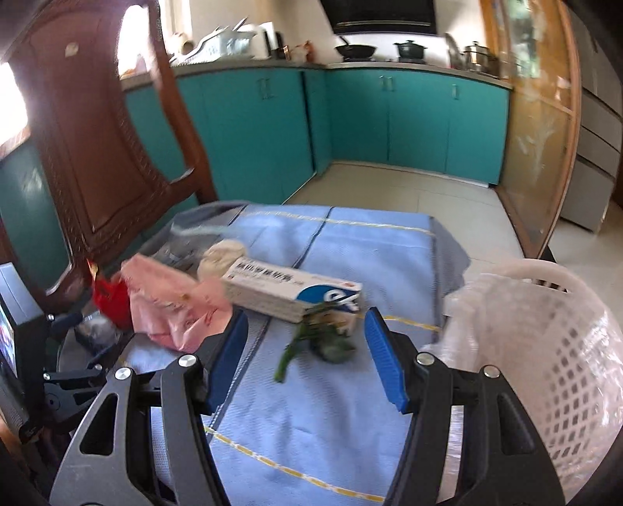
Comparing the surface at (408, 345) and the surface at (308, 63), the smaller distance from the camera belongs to the surface at (408, 345).
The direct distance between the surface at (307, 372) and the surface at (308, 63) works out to 150.8 centimetres.
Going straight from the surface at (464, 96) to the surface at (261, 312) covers 165.9 centimetres.
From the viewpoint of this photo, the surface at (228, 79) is 67.9 centimetres away.
